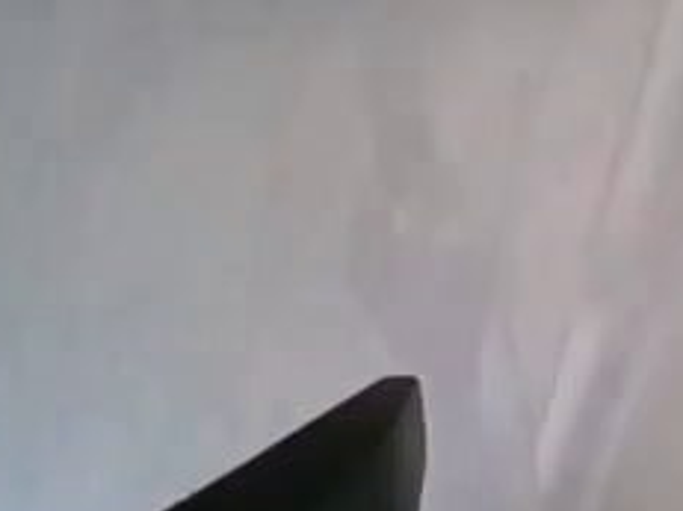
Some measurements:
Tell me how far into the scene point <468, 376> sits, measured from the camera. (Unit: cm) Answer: Relative to the camera, point <468, 376> sits at a depth of 25.5 centimetres.
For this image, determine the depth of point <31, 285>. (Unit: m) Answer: The camera sees point <31, 285> at a depth of 0.249 metres.
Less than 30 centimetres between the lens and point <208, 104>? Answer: Yes
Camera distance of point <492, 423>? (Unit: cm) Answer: Point <492, 423> has a depth from the camera of 26.1 centimetres.
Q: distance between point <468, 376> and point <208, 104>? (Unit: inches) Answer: Between point <468, 376> and point <208, 104>, the distance is 3.7 inches.
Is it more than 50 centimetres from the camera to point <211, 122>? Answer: No
